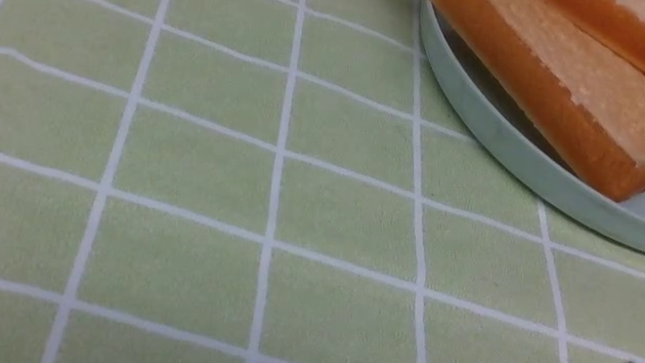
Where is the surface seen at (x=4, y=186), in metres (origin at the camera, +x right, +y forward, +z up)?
(-0.079, 0.227, -0.001)

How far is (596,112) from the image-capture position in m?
0.306

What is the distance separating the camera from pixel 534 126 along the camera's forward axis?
335 mm

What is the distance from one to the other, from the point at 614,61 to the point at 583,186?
0.236ft

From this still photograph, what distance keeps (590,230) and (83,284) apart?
0.179 m

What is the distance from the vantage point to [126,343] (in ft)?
0.696

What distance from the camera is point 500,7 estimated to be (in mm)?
324

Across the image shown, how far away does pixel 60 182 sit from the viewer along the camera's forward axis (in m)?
0.235

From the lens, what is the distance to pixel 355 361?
23.8cm

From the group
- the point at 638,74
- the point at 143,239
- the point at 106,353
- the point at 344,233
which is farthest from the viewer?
the point at 638,74

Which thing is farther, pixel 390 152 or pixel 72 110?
pixel 390 152

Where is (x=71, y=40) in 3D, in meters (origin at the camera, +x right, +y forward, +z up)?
(-0.074, 0.272, 0.042)

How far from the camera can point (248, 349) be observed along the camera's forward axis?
0.740ft

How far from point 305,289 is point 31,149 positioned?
0.081 metres

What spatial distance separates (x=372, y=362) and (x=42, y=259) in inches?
3.44

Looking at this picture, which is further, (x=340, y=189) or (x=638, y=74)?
(x=638, y=74)

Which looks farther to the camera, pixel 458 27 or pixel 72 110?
pixel 458 27

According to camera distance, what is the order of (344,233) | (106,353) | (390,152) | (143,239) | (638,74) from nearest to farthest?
(106,353) < (143,239) < (344,233) < (390,152) < (638,74)

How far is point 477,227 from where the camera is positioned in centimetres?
29.4

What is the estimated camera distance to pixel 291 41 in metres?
0.317

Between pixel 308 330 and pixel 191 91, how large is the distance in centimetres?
8.6

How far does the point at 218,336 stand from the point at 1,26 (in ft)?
0.370

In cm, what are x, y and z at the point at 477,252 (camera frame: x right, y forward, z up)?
(4.8, 28.6, -2.2)
